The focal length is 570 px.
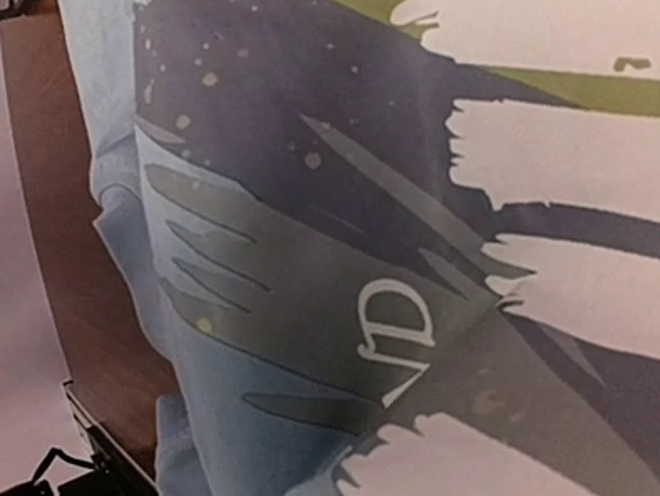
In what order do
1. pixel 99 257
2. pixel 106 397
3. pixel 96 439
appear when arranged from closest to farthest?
1. pixel 99 257
2. pixel 106 397
3. pixel 96 439

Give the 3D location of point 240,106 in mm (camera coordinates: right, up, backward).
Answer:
(-18, 28, -110)

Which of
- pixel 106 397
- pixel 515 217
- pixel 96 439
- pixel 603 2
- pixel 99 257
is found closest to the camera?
pixel 603 2

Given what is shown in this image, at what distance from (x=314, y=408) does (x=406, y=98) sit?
0.065 m

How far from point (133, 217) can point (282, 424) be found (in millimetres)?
92

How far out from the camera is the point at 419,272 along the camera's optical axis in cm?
11.3

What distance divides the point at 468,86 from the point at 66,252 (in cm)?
40.1

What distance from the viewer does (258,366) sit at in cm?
11.1

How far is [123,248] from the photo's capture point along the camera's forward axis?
175 mm

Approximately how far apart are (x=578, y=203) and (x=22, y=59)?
1.567 feet

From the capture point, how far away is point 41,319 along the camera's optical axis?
57.3cm

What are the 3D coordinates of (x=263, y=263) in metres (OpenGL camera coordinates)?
(-0.013, -0.003, -0.111)

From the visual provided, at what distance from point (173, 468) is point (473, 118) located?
128mm

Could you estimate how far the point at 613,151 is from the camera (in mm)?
84

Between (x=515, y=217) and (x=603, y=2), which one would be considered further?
(x=515, y=217)

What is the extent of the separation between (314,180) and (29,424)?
0.620 m

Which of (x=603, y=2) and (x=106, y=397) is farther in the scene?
(x=106, y=397)

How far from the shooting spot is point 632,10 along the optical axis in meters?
0.075

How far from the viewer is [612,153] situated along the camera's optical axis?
0.084 m

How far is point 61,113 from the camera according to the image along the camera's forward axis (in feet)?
1.136

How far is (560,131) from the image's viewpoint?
0.297 ft

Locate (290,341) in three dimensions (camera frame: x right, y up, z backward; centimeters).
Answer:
(-0.8, -1.8, -11.2)

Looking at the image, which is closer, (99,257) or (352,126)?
(352,126)
